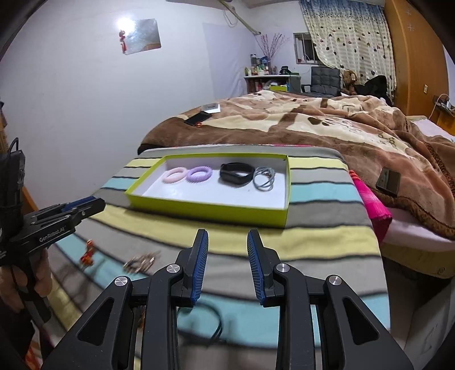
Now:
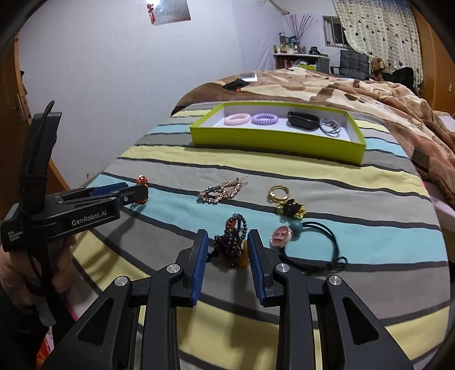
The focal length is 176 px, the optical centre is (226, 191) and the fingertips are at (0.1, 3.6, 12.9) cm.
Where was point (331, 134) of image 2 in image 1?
[264, 188]
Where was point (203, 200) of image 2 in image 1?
[127, 270]
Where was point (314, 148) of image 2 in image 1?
[233, 216]
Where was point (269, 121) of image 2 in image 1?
[202, 176]
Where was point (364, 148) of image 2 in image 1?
[287, 210]
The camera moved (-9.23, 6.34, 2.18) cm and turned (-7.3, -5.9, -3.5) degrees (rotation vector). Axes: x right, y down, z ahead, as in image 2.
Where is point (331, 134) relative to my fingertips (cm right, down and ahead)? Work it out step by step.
Match in image 1: (264, 188)
Lens distortion: too large to triangulate
Depth ~ 25.8 cm
Right of the camera ~ 18.6 cm
Down from the camera ~ -10.1 cm
Offset = (right, down, depth) - fingertips = (18.6, -10.1, 25.8) - (0.1, 3.6, 12.9) = (18.5, -13.7, 12.9) cm
Between the fingers? no
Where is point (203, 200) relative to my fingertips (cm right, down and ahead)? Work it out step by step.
Match in image 1: (127, 270)
Lens distortion: too large to triangulate
Depth ~ 19.1 cm
Right of the camera = (x - centre x) * depth / focal length = (203 - 226) * 19.1 / 176 = -2.5 cm
Down from the camera = (y - centre y) * depth / focal length = (200 - 191) * 19.1 / 176 = 1.0 cm
Offset = (right, down, depth) - fingertips = (-2.5, 1.0, 19.1) - (0.1, 3.6, 12.9) = (-2.6, -2.6, 6.2) cm
Between the fingers? no
